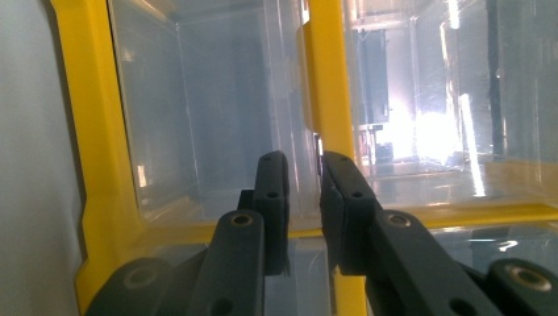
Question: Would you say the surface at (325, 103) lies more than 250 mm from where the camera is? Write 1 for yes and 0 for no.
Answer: 0

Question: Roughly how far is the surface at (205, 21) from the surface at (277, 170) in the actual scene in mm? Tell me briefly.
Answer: Straight line: 100 mm.

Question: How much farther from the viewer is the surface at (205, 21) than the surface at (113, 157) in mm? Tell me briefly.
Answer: About 27 mm further away.

